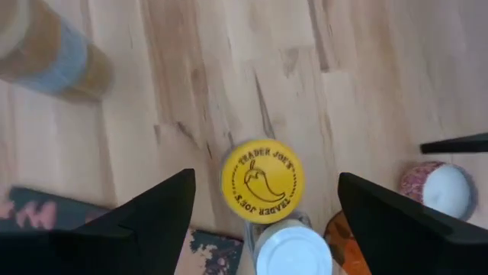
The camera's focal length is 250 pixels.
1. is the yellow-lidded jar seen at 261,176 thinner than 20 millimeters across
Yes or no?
no
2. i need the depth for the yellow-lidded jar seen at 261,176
Roughly 13.9 centimeters.
